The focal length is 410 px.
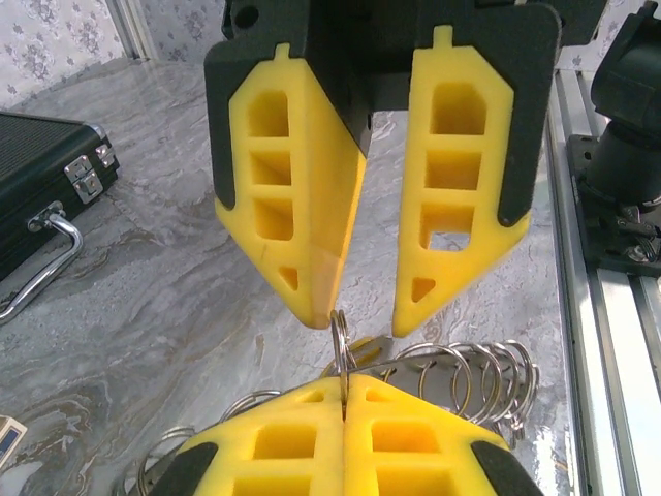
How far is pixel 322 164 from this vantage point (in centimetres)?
10.0

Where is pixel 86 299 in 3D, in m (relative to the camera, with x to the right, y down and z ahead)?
(-0.195, 0.039, 0.314)

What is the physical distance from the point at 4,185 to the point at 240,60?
1.091 feet

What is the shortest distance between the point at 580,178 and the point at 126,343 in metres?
0.415

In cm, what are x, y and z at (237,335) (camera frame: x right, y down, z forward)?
(-6.9, 6.1, 28.5)

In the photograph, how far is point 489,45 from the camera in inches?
2.97

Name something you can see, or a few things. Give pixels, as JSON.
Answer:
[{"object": "keyring", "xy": [339, 340]}]

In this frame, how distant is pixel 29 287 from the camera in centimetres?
31.2

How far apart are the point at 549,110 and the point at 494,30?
514 millimetres

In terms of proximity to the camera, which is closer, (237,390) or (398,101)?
(398,101)

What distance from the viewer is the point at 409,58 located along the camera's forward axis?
115 millimetres

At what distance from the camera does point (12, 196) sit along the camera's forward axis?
0.321 m

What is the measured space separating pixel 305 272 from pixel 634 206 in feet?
1.196

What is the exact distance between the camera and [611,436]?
8.96 inches

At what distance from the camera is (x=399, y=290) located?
90mm

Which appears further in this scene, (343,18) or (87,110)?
(87,110)

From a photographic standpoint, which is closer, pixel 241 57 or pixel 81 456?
pixel 241 57

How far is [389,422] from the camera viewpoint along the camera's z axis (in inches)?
2.80
